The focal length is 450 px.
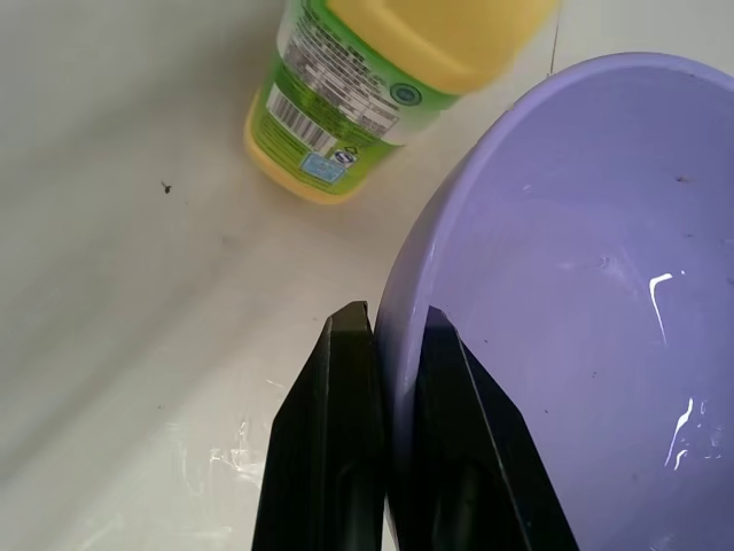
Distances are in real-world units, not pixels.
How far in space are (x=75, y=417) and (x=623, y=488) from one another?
0.202m

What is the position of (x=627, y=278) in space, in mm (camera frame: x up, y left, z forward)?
(-1, -81, 137)

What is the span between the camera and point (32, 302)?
0.604 feet

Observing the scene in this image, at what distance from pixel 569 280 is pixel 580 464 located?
5.5cm

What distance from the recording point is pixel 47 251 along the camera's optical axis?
18.9 centimetres

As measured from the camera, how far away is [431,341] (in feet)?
0.238

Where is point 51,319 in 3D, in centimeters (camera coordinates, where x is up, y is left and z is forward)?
(-1.8, 12.8, 18.5)

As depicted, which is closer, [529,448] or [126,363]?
[529,448]

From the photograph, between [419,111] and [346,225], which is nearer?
[419,111]

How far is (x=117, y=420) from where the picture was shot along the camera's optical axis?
0.186 metres

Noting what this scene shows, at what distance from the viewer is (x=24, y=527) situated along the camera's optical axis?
168mm

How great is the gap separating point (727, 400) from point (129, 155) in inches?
9.95

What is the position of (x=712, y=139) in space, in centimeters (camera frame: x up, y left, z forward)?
(3.4, -8.8, 11.2)

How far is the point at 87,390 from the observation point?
0.185 metres

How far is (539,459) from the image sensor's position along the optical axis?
2.38 inches

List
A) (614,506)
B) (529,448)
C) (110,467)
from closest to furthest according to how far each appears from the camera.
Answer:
1. (529,448)
2. (614,506)
3. (110,467)

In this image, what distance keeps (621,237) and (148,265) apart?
0.186m

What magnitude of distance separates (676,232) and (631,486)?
8.0 cm

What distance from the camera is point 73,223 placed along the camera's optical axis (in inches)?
7.65

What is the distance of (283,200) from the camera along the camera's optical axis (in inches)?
8.85

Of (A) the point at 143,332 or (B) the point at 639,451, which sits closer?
(B) the point at 639,451

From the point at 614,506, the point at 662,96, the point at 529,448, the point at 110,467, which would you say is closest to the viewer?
the point at 529,448

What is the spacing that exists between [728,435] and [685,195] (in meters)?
0.080
